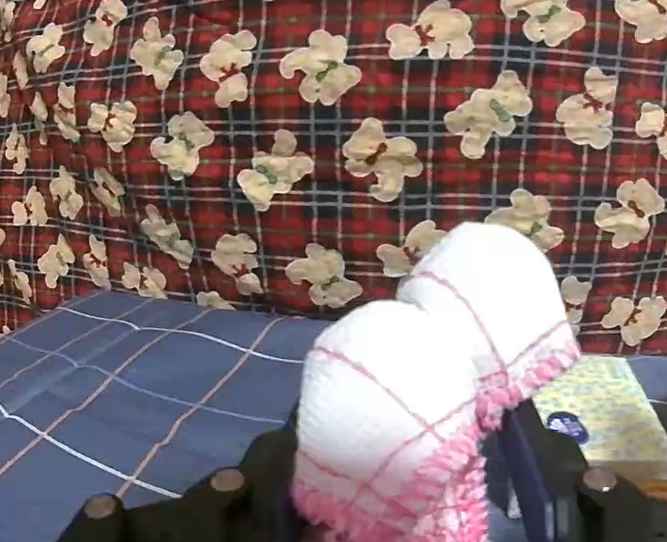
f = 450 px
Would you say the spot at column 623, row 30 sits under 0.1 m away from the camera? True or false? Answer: False.
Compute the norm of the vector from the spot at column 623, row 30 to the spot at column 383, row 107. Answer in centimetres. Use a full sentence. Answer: The segment joining the spot at column 623, row 30 and the spot at column 383, row 107 has a length of 23.7 cm.
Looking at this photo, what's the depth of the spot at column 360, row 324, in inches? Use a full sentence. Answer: The range from the camera to the spot at column 360, row 324 is 4.0 in.
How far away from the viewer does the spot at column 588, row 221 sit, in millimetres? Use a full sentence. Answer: In camera coordinates, the spot at column 588, row 221 has a depth of 365 mm.
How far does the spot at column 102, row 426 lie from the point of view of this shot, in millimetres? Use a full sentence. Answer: From the lens, the spot at column 102, row 426 is about 277 mm away.
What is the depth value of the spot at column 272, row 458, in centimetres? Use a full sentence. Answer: In this image, the depth of the spot at column 272, row 458 is roughly 8.8 cm.
